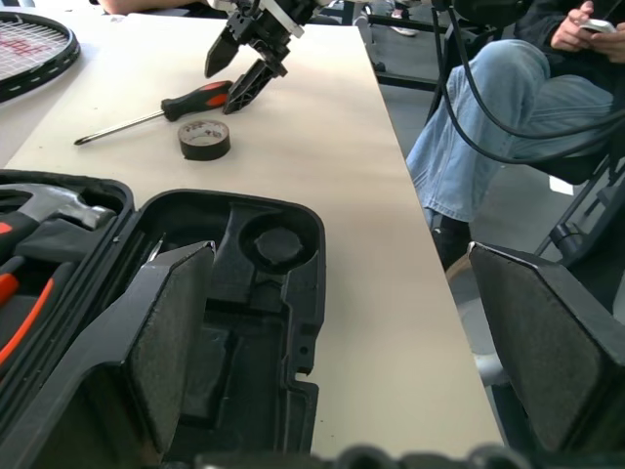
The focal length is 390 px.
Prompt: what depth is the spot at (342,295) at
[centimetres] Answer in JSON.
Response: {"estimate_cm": 27.8}

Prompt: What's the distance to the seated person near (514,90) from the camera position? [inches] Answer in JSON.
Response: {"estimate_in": 33.3}

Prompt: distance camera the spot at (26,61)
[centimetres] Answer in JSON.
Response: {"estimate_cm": 47.8}

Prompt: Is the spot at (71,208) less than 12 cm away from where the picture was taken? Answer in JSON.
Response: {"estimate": false}

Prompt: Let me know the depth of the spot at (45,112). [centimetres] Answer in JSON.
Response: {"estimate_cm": 41.8}

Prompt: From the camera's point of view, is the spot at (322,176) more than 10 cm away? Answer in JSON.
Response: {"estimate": true}

